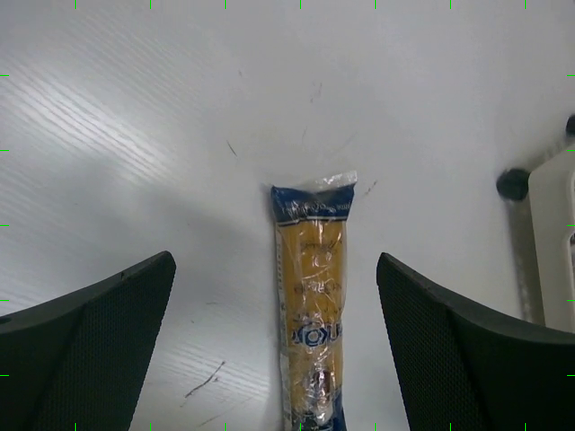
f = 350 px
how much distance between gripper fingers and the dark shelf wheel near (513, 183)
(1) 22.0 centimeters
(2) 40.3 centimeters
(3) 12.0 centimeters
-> 2
